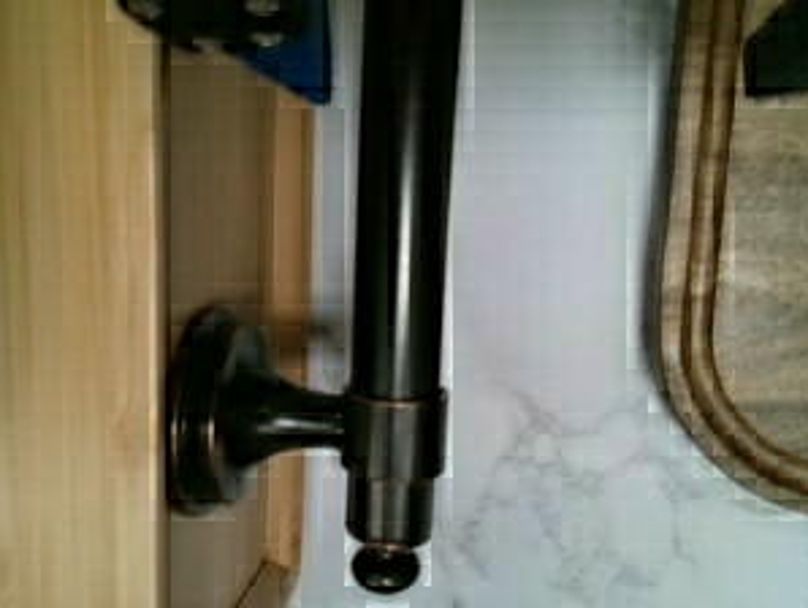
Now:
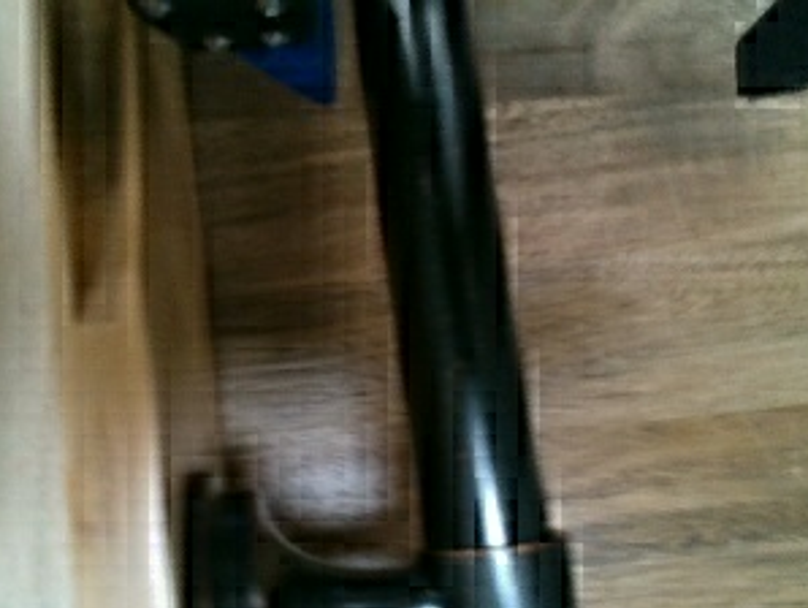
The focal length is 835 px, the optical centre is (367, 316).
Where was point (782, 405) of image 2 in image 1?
out of view
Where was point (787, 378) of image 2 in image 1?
out of view
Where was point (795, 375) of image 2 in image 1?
out of view
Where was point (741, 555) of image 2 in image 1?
out of view
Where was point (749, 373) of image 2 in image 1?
out of view
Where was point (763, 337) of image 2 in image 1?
out of view
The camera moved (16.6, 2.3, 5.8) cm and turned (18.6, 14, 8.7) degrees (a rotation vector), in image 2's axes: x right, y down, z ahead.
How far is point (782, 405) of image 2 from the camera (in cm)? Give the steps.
Same point in image 1: out of view, so can't triangulate
Depth by eye: about 21.6 cm
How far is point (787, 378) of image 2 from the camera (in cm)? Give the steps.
Same point in image 1: out of view, so can't triangulate
Depth by eye: about 21.7 cm
